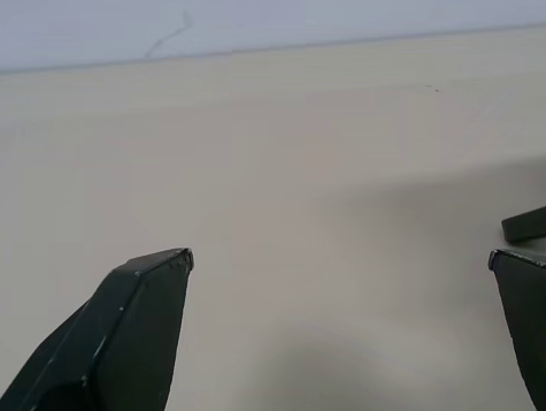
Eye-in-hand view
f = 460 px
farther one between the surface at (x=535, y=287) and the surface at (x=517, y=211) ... the surface at (x=517, y=211)
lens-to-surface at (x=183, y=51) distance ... 507 mm
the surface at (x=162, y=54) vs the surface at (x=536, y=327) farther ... the surface at (x=162, y=54)
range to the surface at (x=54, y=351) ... 63 mm
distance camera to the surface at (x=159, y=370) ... 80 mm
